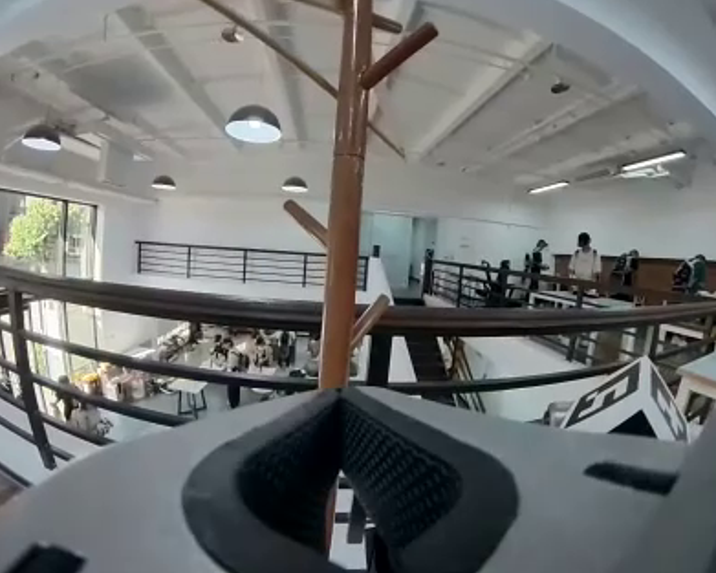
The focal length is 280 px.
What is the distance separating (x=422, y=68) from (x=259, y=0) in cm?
226.1

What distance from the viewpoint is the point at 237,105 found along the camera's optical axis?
375.1cm

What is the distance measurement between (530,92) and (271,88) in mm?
3742

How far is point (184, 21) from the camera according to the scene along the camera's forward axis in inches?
67.50

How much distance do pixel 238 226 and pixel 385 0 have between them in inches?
196.88

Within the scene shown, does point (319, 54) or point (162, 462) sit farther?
point (319, 54)

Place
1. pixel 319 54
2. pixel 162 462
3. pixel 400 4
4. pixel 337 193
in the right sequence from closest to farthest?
pixel 162 462 < pixel 337 193 < pixel 400 4 < pixel 319 54

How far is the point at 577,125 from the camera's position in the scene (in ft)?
11.446

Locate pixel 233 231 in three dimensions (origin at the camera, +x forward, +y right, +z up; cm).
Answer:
(566.7, -275.5, 119.0)

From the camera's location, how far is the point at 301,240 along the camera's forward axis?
581.9 cm

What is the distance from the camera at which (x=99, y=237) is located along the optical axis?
14.250 feet

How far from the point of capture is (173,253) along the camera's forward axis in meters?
5.637

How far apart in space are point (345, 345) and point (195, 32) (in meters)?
3.752

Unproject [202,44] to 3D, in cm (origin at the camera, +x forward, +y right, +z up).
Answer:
(223.0, -180.1, 282.6)

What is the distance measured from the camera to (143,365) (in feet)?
2.469

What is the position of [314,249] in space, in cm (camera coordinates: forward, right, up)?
(587.2, -94.6, 78.7)

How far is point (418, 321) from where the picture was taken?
2.335 ft

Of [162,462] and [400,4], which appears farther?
[400,4]

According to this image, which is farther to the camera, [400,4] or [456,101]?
[456,101]

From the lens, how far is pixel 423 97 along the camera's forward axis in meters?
3.743

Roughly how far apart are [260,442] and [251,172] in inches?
244.18

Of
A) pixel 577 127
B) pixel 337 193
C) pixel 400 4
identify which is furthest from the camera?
pixel 577 127

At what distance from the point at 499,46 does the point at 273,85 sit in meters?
2.984
